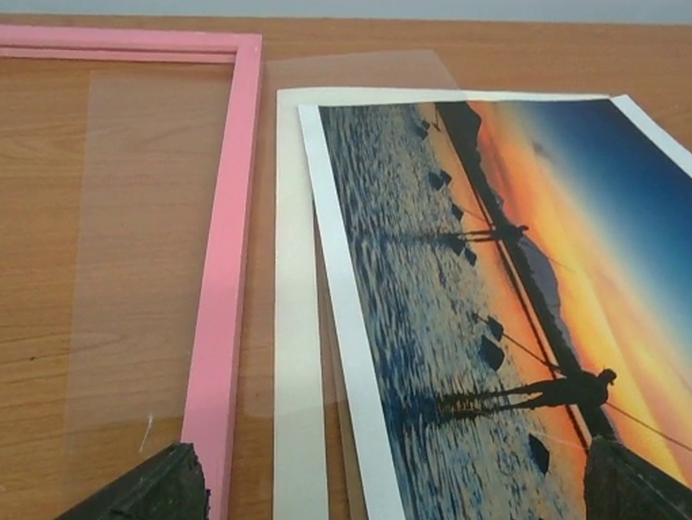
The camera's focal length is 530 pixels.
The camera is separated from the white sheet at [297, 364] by 28.6 centimeters.
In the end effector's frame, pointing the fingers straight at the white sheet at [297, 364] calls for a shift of 5.1 centimeters to the left and 8.8 centimeters down.
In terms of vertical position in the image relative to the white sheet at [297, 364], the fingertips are further down.
